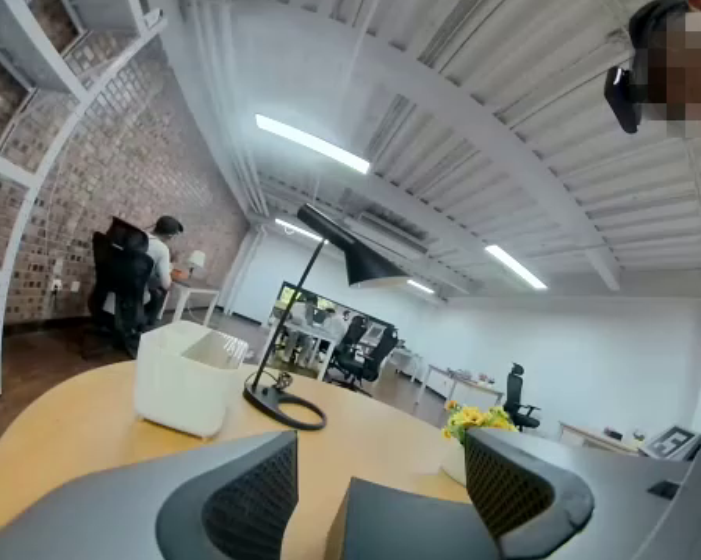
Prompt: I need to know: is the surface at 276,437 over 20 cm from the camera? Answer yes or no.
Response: No.

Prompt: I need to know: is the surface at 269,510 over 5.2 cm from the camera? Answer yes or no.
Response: Yes.

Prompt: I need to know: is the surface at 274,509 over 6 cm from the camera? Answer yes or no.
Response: Yes.

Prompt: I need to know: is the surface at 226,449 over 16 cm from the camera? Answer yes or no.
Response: No.

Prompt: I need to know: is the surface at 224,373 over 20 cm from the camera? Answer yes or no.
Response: Yes.

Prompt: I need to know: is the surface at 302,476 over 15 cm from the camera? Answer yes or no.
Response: Yes.

